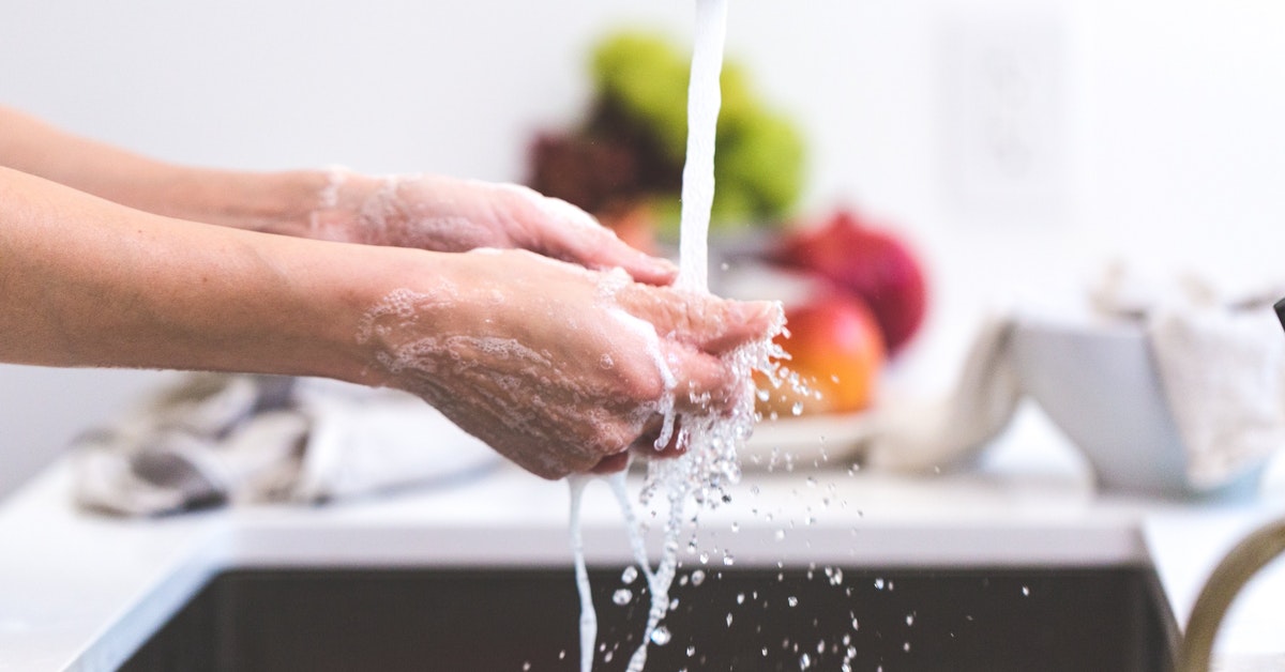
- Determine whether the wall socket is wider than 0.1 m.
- no
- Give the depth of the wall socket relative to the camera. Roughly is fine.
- 1.13 m
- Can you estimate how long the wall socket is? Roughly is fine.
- 0.11 m
